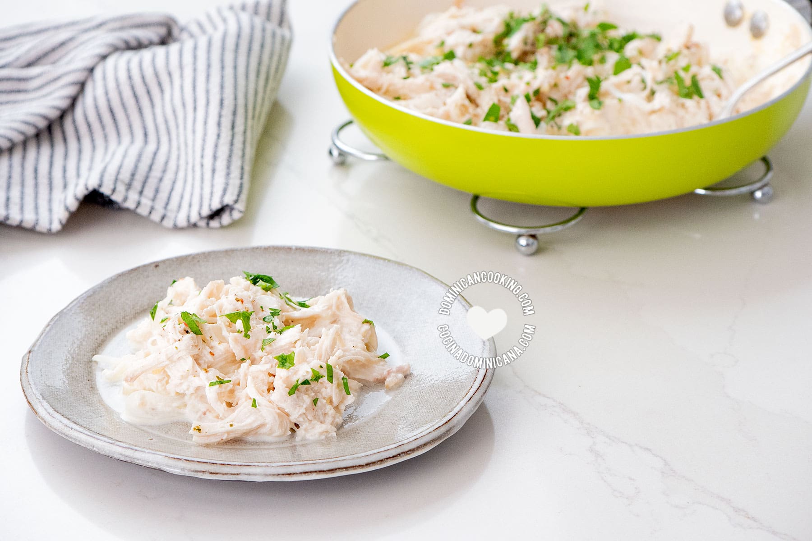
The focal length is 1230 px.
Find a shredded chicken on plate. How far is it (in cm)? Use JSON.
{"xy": [249, 360], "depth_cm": 56.1}
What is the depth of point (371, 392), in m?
0.572
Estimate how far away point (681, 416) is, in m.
0.587
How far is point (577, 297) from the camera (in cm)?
67.1
